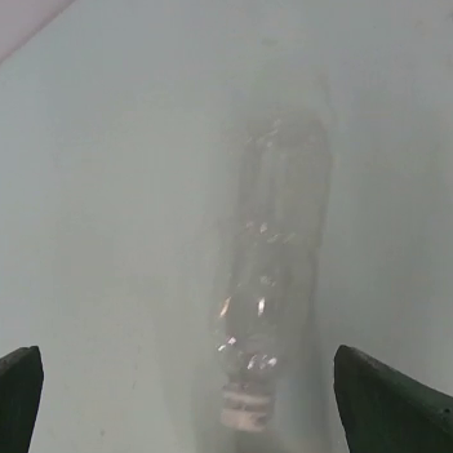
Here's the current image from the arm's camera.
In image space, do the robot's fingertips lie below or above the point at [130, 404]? The robot's fingertips appear above the point at [130, 404] in the picture.
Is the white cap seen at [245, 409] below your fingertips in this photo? Yes.
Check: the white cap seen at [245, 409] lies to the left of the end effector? No
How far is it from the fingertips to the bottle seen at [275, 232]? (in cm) Estimated at 19.7 cm.
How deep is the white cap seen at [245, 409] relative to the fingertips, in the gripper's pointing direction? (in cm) 7.0 cm in the pointing direction.
